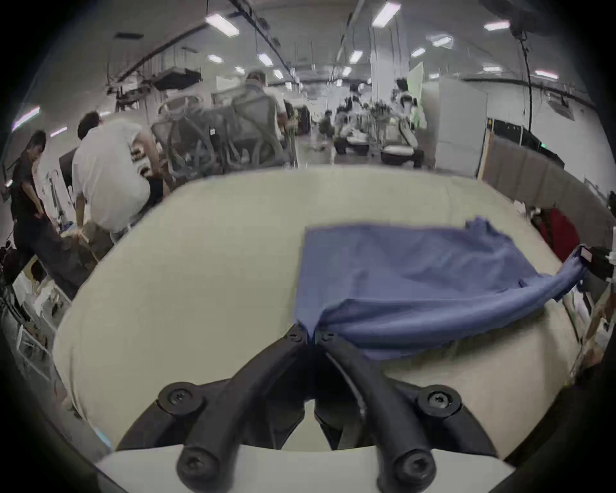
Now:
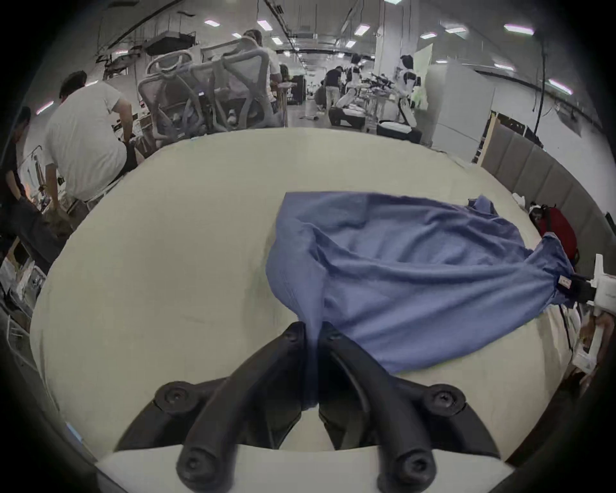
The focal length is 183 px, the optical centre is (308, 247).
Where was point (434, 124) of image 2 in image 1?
[435, 142]
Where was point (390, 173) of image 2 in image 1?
[392, 207]
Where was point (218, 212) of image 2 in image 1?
[248, 254]
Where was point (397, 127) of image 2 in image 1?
[399, 151]
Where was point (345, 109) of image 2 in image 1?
[348, 137]
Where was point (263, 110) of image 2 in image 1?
[273, 149]
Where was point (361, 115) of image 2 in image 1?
[364, 143]
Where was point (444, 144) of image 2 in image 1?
[447, 161]
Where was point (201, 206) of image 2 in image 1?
[233, 248]
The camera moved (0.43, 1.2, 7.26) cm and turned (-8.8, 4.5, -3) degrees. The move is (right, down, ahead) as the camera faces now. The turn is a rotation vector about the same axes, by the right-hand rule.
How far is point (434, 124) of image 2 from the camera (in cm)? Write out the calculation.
In image 1: (435, 142)
Lens distortion: too large to triangulate
Depth ~ 205.9 cm
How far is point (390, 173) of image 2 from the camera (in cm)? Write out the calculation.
In image 1: (392, 207)
Lens distortion: too large to triangulate
Depth ~ 43.9 cm
